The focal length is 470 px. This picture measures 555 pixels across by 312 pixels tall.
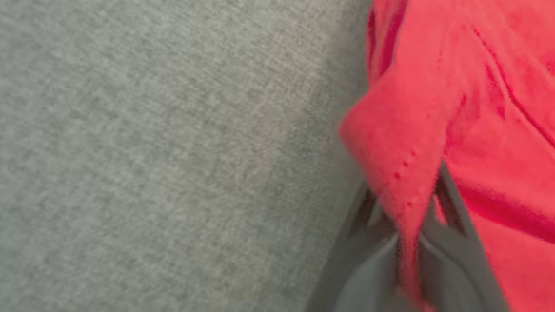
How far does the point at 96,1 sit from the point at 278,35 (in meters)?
0.039

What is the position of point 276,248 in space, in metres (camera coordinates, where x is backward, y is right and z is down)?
(-0.103, 0.000, 0.020)

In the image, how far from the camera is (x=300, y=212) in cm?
10.7

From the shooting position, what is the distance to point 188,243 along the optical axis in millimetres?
98

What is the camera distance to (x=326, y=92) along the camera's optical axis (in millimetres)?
117

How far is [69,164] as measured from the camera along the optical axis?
9.7cm

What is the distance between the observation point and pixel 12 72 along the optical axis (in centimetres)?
9.9

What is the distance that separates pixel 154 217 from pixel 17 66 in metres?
0.038

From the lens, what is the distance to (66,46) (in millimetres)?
103

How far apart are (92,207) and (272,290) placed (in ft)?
0.123

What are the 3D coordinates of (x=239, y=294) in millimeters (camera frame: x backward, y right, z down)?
(-98, -7, 28)

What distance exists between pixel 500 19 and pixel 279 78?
0.080m

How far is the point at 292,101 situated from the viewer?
11.4 centimetres

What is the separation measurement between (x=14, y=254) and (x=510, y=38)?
0.455ft

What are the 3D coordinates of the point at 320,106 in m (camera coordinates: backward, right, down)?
(-0.116, 0.010, -0.012)

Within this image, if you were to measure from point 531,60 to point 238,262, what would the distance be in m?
0.110

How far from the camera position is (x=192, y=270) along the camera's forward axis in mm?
97

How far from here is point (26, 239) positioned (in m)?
0.091
